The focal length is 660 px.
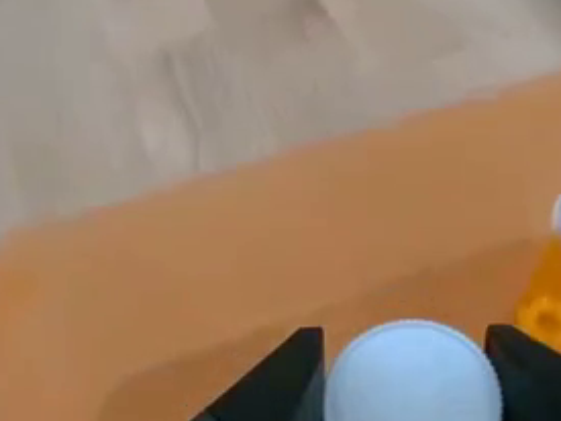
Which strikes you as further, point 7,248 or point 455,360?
point 7,248

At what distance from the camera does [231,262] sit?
0.218 meters

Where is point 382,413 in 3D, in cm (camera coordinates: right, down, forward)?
(1.4, 2.9, 9.1)

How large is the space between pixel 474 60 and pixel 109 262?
16.7 centimetres

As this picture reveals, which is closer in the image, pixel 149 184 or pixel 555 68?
pixel 149 184

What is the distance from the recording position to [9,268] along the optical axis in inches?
8.71

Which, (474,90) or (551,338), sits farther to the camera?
(474,90)

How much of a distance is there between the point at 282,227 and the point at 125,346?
0.208 feet

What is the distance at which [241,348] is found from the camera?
19.9cm

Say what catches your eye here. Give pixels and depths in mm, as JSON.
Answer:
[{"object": "small orange translucent pill bottle", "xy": [411, 419], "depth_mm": 90}]

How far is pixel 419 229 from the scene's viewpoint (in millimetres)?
223

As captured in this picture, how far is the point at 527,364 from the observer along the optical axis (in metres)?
0.085

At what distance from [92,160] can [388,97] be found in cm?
11.5

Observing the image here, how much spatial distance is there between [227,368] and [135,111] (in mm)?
115

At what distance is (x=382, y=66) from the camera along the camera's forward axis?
0.896 ft

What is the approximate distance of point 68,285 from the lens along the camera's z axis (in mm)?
216

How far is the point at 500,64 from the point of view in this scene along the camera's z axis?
10.68 inches

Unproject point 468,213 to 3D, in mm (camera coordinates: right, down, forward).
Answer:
(62, 1, 212)
